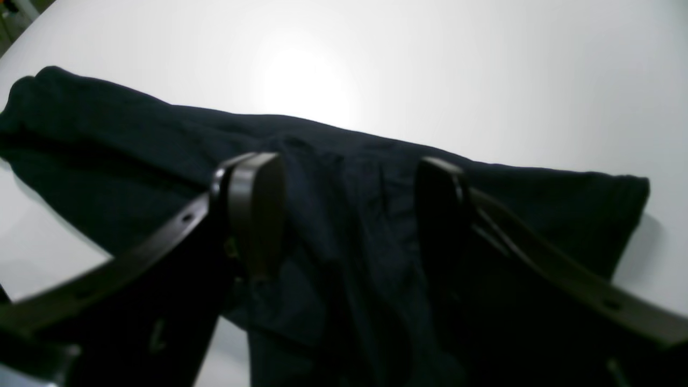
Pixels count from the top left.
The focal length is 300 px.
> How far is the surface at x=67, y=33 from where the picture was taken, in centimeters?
about 47.7 cm
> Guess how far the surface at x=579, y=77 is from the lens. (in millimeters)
about 270 mm
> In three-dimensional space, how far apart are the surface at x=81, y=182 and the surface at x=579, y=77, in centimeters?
about 47.5 cm
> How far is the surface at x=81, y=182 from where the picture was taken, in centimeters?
about 27.6 cm
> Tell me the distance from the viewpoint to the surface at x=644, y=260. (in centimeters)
about 19.6 cm
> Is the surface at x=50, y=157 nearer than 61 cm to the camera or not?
yes
